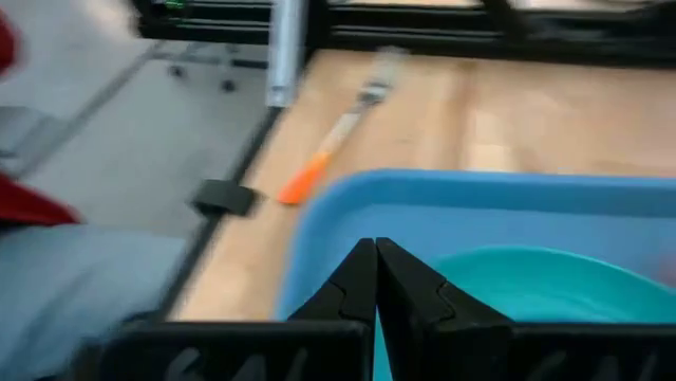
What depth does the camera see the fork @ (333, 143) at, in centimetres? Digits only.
30.3
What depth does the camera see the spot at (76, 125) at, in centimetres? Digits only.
165.7
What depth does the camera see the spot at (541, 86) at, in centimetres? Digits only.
31.3
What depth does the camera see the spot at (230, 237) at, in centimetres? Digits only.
26.0
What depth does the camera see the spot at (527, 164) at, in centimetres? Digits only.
26.7
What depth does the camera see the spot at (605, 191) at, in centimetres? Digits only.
23.2
